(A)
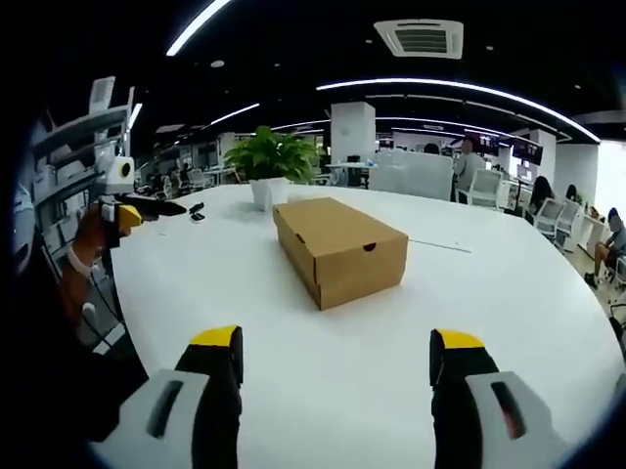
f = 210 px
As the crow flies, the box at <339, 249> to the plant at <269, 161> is 55.8 cm.
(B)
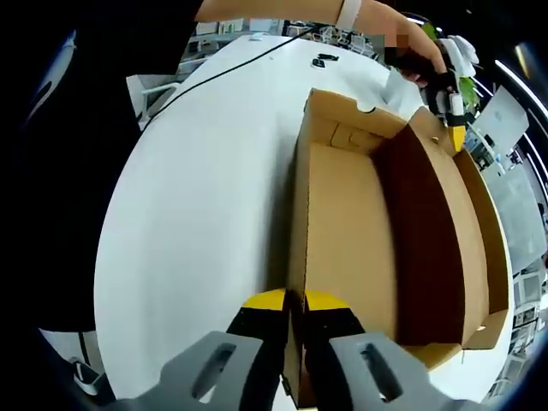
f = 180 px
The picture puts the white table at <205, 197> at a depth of 19.8 cm.
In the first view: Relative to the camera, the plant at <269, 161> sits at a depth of 68.6 cm.
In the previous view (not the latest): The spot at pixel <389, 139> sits 519.3 cm from the camera.
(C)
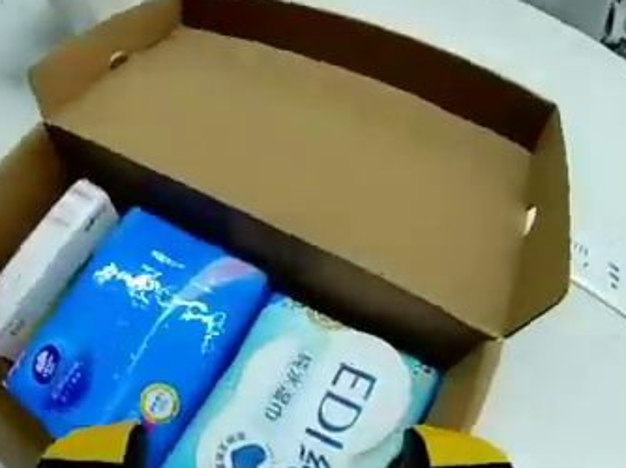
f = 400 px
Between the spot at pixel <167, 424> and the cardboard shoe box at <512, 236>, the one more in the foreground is the spot at pixel <167, 424>.
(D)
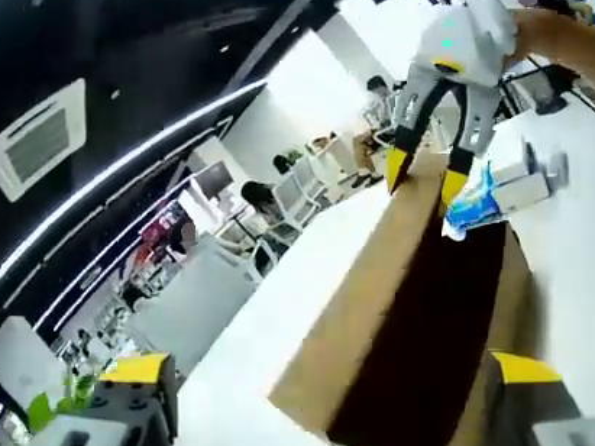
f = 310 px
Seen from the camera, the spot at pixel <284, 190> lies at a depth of 303.1 cm.
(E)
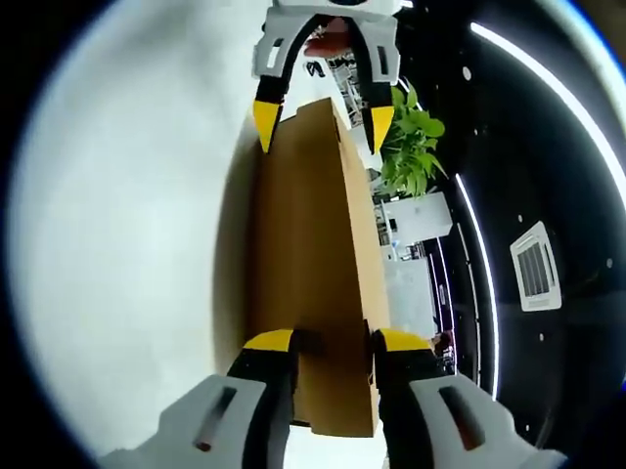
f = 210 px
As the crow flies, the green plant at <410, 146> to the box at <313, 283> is 55.9 cm.
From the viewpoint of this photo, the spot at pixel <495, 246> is 285.9 cm away.
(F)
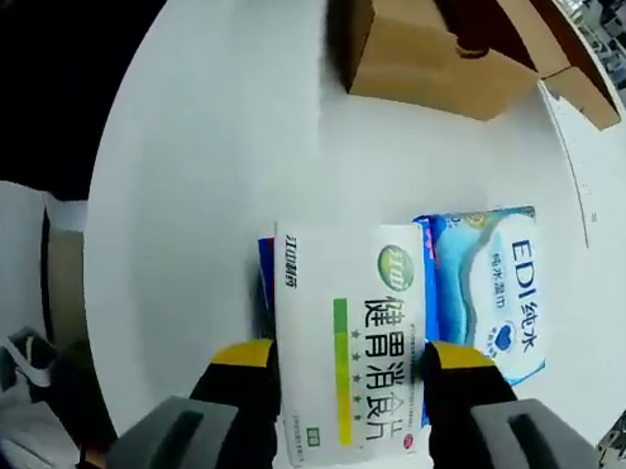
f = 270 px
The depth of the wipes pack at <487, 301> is 12.6 cm.
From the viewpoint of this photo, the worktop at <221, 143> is 20.1 cm away.
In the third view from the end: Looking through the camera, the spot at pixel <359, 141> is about 358.9 cm away.
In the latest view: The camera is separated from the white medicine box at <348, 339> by 10.2 cm.
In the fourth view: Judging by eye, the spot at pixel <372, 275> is 21.7 cm from the camera.
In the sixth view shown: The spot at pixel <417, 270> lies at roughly 10.7 cm from the camera.
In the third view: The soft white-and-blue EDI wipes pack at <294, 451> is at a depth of 14.6 cm.
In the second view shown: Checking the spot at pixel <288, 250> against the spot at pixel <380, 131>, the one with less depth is the spot at pixel <288, 250>.
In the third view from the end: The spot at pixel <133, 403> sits 7.0 cm from the camera.
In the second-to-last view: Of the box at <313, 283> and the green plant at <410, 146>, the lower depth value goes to the box.
